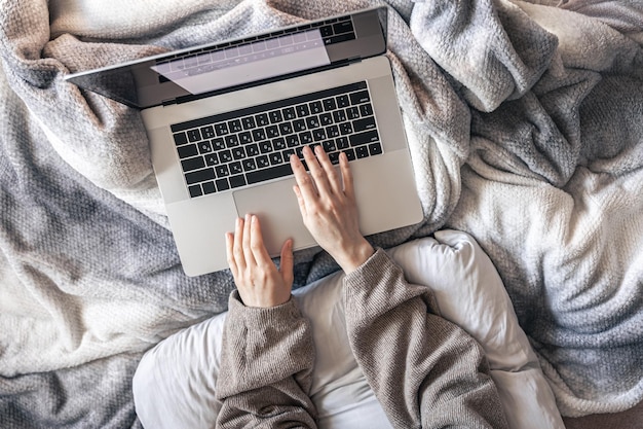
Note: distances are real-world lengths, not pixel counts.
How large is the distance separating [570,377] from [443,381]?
28 cm

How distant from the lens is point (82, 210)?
1052mm

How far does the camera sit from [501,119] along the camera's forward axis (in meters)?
0.99

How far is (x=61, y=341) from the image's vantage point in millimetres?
1081

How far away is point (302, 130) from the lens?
0.93m

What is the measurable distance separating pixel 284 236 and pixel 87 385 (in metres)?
0.46

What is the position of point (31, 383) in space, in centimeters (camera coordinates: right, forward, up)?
(-51, 107, -30)

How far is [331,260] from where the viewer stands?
1.05 m

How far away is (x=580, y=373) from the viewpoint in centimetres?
104

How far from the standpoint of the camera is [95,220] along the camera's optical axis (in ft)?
3.46

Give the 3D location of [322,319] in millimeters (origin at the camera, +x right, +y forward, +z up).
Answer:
(1, 998, -172)

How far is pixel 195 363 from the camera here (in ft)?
3.27

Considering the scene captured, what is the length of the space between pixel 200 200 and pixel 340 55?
1.01 feet

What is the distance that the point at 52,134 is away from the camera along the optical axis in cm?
94

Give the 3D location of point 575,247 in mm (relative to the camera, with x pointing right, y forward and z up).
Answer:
(402, 958, -52)

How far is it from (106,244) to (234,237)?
0.83 feet

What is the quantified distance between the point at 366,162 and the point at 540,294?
39 cm

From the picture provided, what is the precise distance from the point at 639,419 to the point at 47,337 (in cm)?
106
